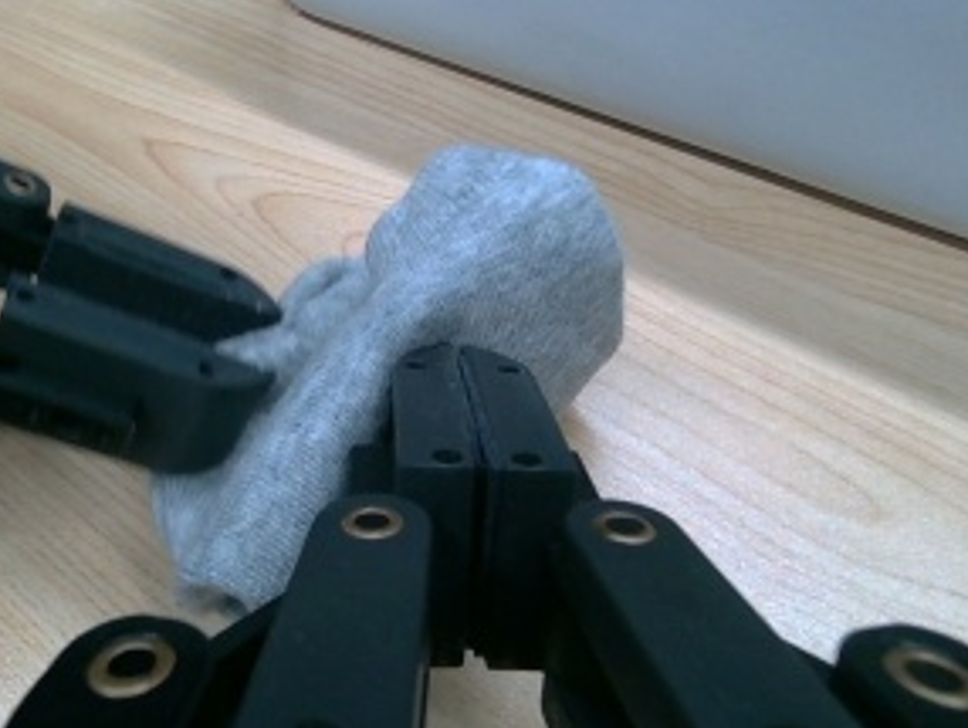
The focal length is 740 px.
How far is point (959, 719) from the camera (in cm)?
5.0
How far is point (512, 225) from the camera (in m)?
0.09
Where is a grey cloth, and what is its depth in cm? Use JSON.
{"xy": [489, 272], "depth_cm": 9.2}
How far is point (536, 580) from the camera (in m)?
0.07
